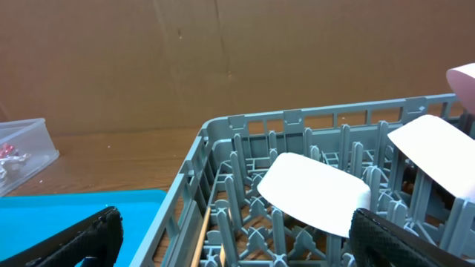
* **lateral correction for the dish rack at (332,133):** Right
* **the dish rack observed depth:** 0.40 m
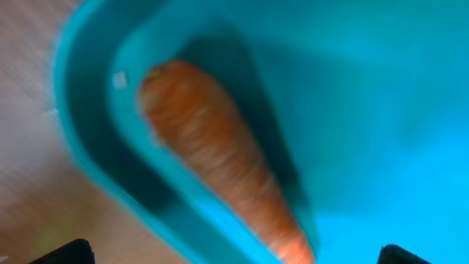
* **lateral correction for the small orange carrot:** Left
* **the small orange carrot observed depth:** 0.09 m
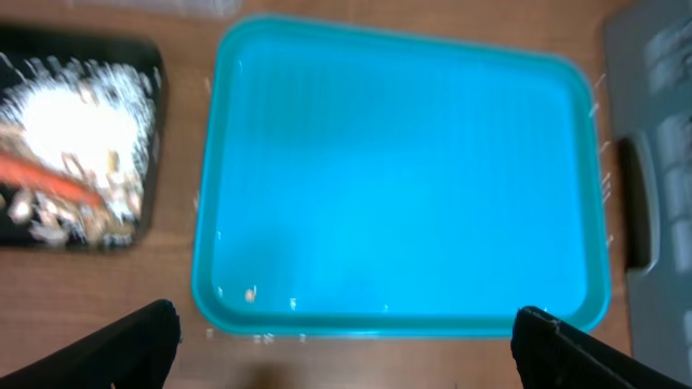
* **lateral correction for the small orange carrot:** Left
* **the small orange carrot observed depth:** 0.29 m
